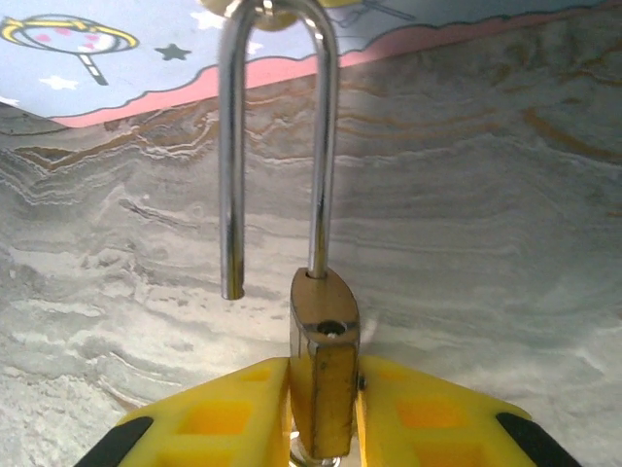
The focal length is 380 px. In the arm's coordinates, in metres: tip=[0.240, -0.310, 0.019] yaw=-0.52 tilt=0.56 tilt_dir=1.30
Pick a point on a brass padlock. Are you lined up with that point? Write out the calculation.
Brass padlock: at (325, 325)
Spot straight below the gripper: (316, 375)
Error right in the picture ~ 0.005 m
Error up in the picture ~ 0.014 m
Picture right, in the arm's axes = (cos(yaw), sin(yaw)) = (cos(-0.52), sin(-0.52)) = (0.868, -0.497)
Picture up, in the arm's axes = (-sin(yaw), cos(yaw)) = (0.497, 0.868)
Move = error right * picture right + error up * picture up = 0.005 * (0.868, -0.497) + 0.014 * (0.497, 0.868) = (0.011, 0.010) m
New position = tip + move = (0.240, -0.310) + (0.011, 0.010) = (0.251, -0.300) m
Distance to move = sqrt(0.011**2 + 0.010**2) = 0.015 m
Lined up (within 0.02 m)? 0.015 < 0.02, so yes
